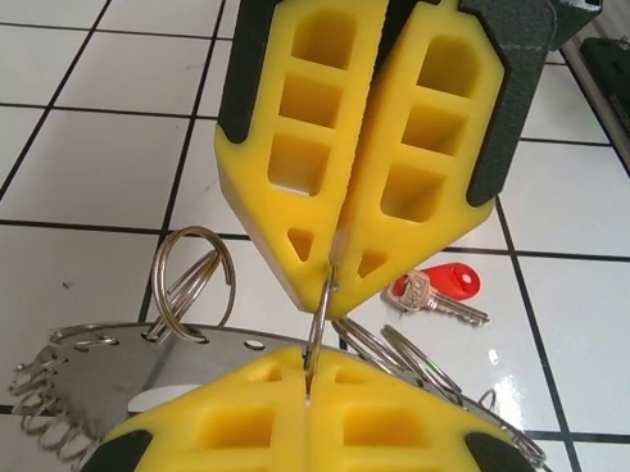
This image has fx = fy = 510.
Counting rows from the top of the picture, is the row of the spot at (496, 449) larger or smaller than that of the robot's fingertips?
The row number is larger for the spot at (496, 449).
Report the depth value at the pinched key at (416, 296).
Around 26.4 centimeters.
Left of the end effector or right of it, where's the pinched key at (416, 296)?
Right, that's it.
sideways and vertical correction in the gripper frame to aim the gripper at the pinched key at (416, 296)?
Move 5.7 centimeters right and 9.4 centimeters down.
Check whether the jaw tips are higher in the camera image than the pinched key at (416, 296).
No.
